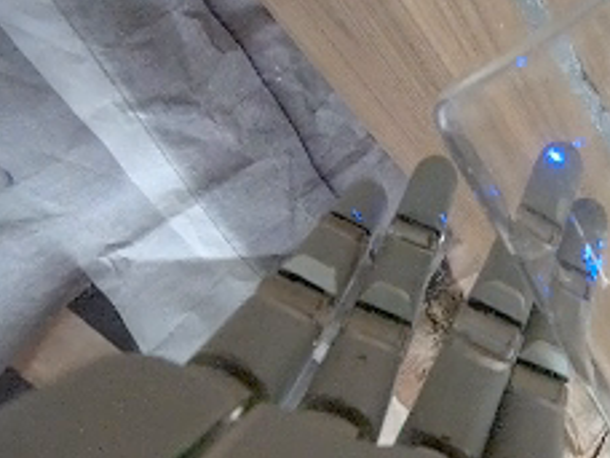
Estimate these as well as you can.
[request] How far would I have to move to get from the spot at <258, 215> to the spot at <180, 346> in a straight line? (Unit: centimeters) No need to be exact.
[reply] 11 cm
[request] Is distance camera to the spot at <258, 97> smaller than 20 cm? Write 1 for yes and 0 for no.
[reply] 0
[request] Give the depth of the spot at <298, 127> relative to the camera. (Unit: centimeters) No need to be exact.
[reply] 49 cm
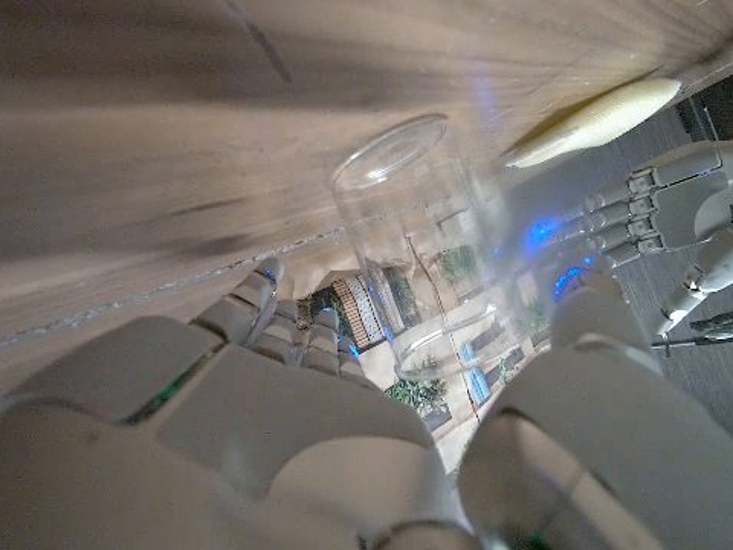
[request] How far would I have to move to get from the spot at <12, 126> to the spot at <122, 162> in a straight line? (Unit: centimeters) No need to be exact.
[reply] 2 cm
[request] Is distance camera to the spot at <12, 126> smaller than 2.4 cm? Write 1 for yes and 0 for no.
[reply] 0
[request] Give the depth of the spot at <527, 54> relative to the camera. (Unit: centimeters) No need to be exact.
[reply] 13 cm
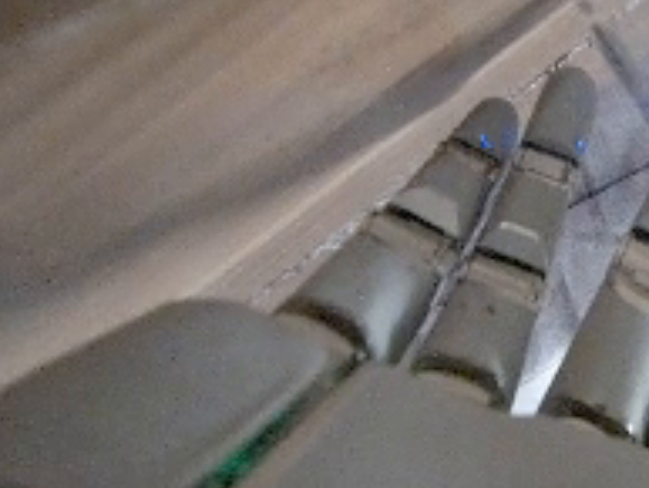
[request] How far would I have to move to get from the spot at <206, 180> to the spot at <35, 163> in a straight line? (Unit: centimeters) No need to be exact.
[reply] 4 cm
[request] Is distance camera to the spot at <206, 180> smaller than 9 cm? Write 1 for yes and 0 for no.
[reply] 0
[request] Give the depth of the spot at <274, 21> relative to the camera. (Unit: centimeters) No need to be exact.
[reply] 9 cm
